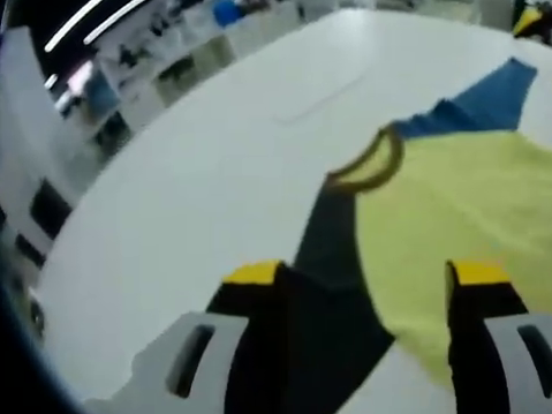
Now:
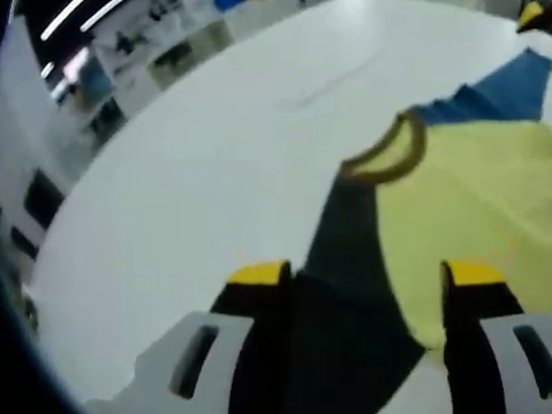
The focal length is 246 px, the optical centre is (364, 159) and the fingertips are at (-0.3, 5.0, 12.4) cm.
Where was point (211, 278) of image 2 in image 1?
[206, 281]
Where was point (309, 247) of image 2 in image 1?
[297, 249]
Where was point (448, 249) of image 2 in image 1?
[423, 252]
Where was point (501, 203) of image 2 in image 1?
[473, 210]
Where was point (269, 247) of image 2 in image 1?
[262, 249]
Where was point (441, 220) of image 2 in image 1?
[413, 225]
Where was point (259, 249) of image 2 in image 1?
[254, 251]
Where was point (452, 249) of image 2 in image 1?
[426, 252]
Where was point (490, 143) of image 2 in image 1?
[464, 154]
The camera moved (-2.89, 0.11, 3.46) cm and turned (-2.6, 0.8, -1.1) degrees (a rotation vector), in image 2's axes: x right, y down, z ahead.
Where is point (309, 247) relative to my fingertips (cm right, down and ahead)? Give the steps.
Same point in image 1: (297, 249)
Lens distortion: too large to triangulate
Depth ≈ 23.9 cm
Right of the camera ≈ -5.7 cm
Down from the camera ≈ 9.2 cm
Offset = (right, down, depth) - fingertips = (-5.7, 9.2, 23.9) - (-0.3, 5.0, 12.4) = (-5.4, 4.2, 11.5) cm
Between the fingers? no
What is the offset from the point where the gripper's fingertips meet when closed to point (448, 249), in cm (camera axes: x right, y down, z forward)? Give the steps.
Same point in image 1: (423, 252)
Lens distortion: too large to triangulate
Depth ≈ 21.9 cm
Right of the camera ≈ 8.3 cm
Down from the camera ≈ 8.9 cm
Offset = (right, down, depth) - fingertips = (8.3, 8.9, 21.9) - (-0.3, 5.0, 12.4) = (8.6, 3.9, 9.5) cm
Between the fingers? no
